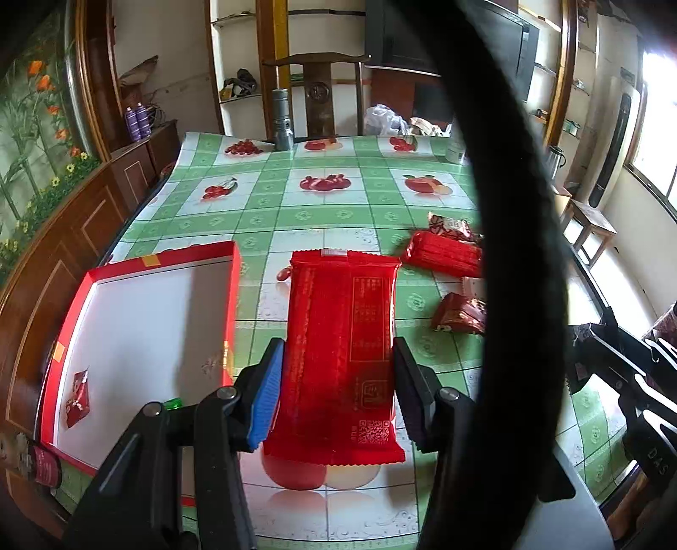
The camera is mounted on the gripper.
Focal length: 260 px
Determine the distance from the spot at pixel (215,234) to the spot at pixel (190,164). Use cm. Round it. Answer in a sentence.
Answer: The estimated distance from the spot at pixel (190,164) to the spot at pixel (215,234) is 31cm.
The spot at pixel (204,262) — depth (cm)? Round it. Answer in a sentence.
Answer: The estimated depth of the spot at pixel (204,262) from the camera is 28cm.
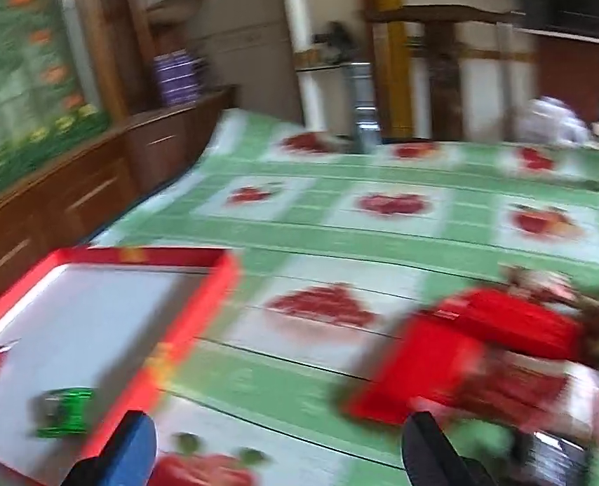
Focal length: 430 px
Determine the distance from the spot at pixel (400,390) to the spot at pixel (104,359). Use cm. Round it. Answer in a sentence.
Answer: The estimated distance from the spot at pixel (104,359) to the spot at pixel (400,390) is 24cm.
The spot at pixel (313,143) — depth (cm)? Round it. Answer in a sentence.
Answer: The estimated depth of the spot at pixel (313,143) from the camera is 73cm.
